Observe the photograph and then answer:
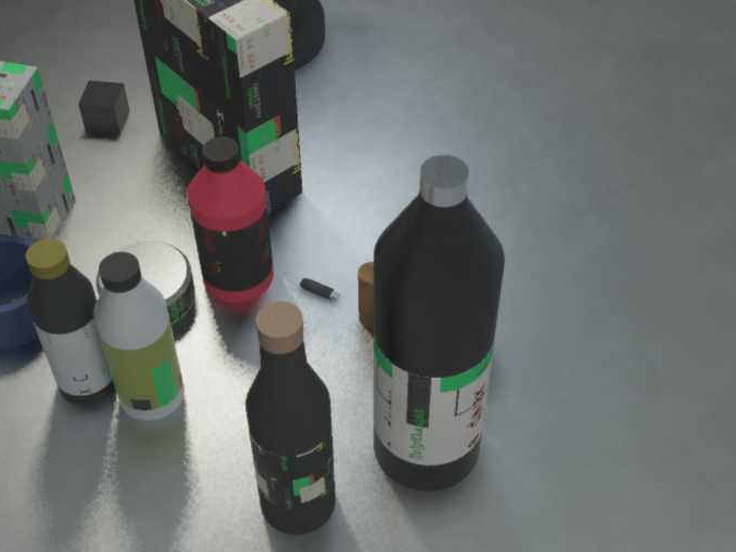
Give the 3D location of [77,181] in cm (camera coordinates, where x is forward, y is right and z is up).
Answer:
(112.4, -29.2, 9.5)

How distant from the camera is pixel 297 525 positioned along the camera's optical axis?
854 millimetres

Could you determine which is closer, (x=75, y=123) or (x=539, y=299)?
(x=539, y=299)

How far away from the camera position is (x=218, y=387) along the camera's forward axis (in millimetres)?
958

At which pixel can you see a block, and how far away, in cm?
(104, 107), 114.3 cm

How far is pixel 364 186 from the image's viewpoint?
1117mm

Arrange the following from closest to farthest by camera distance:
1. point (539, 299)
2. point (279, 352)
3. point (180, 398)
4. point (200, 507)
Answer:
1. point (279, 352)
2. point (200, 507)
3. point (180, 398)
4. point (539, 299)

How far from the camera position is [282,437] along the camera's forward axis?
76.2cm

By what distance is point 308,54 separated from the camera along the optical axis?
1232mm

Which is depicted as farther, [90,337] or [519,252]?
[519,252]

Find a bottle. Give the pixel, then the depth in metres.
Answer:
(434, 331), 0.734 metres

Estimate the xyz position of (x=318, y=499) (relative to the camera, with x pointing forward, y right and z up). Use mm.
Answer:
(838, -37, -168)

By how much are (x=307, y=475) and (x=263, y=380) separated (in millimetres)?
97

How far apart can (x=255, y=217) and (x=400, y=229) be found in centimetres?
26.4

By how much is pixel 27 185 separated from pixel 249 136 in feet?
0.673

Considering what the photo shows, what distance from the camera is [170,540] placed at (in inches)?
34.01

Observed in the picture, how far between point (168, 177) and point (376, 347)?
16.43 inches

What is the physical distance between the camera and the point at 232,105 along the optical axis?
994mm

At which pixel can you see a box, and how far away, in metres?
(226,83), 0.981 metres

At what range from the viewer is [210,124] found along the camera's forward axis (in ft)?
3.455
